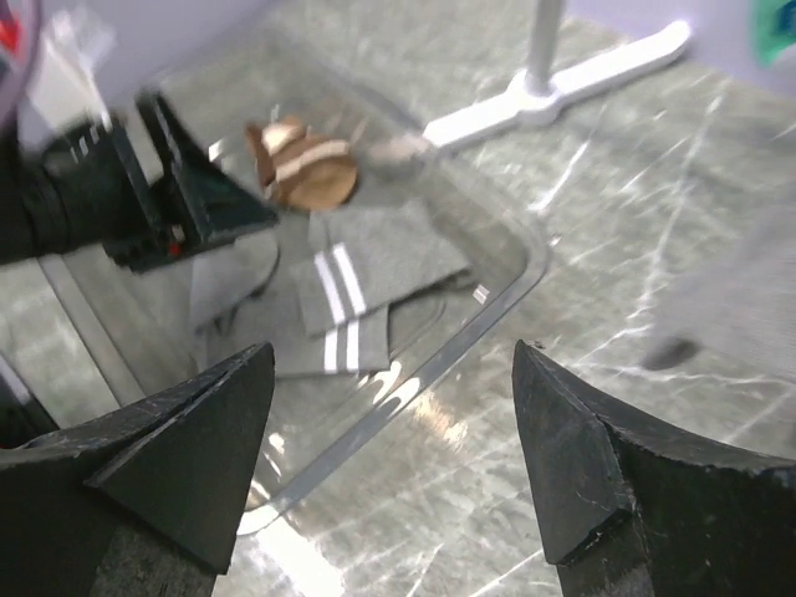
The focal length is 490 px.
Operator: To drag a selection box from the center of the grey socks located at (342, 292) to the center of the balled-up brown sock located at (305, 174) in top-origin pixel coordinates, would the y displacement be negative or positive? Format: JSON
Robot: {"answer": "negative"}
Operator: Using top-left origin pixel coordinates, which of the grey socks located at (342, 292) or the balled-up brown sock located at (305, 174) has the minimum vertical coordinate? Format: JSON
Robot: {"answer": "the balled-up brown sock"}
